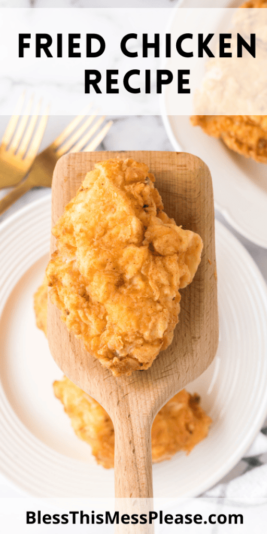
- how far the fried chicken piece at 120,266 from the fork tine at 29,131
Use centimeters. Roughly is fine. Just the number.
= 23
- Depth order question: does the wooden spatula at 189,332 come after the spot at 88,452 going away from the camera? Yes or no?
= no
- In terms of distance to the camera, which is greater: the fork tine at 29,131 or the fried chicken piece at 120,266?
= fork tine
